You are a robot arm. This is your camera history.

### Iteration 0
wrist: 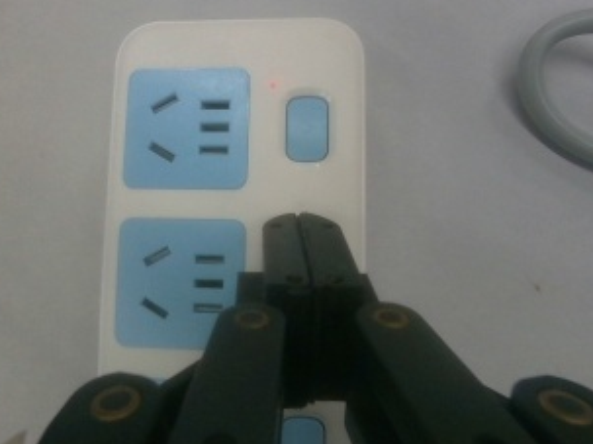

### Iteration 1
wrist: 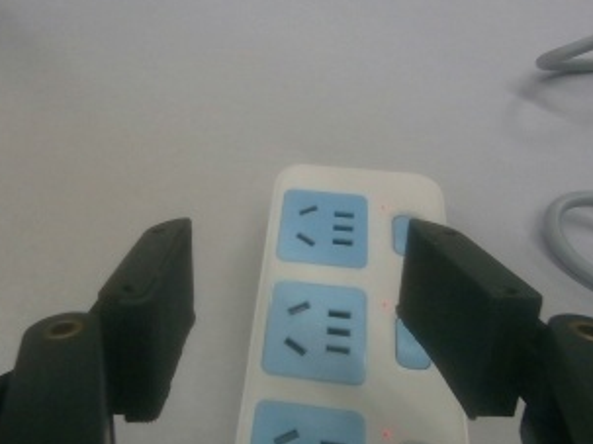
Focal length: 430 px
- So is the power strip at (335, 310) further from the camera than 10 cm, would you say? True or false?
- True.
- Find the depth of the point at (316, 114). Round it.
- ~24 cm.
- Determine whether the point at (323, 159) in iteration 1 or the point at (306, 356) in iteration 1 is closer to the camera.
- The point at (306, 356) in iteration 1.
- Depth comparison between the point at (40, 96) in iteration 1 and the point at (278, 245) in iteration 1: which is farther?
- The point at (40, 96) in iteration 1.
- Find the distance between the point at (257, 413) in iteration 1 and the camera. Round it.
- ~13 cm.
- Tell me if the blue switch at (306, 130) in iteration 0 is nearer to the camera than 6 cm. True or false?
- False.
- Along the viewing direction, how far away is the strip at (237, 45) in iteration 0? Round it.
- ~12 cm.
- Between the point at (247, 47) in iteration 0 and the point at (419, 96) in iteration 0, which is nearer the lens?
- The point at (247, 47) in iteration 0.
